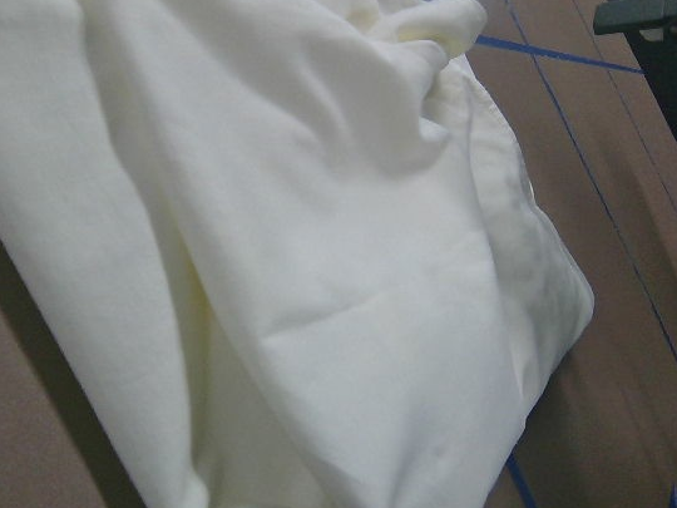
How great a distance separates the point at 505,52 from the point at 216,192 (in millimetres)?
461

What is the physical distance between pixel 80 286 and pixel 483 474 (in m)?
0.14

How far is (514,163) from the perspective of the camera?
0.36 meters

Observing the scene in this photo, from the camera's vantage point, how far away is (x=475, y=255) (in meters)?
0.25

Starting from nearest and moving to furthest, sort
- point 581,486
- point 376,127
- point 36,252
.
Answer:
point 36,252, point 376,127, point 581,486

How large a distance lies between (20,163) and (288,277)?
7.5 cm

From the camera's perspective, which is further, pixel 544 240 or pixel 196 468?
pixel 544 240

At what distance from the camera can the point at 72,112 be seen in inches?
6.11

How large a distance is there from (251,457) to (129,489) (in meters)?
0.03

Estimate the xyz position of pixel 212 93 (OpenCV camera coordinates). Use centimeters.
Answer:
(-3.8, -4.9, 17.8)

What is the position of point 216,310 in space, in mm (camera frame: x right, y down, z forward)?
(-33, 15, 157)

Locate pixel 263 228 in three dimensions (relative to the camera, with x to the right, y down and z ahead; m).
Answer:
(-0.022, -0.007, 0.172)

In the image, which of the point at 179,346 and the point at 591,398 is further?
the point at 591,398

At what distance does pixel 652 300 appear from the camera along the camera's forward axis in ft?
2.00

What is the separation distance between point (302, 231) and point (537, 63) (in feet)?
1.71

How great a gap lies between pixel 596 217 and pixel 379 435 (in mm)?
475

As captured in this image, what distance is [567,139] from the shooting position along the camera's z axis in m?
0.59

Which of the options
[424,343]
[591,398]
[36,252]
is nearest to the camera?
[36,252]

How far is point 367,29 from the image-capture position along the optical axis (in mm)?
266

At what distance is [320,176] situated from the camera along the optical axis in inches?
8.17

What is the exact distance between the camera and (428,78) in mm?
264

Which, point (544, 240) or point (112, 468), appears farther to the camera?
point (544, 240)

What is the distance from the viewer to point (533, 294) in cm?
31.3
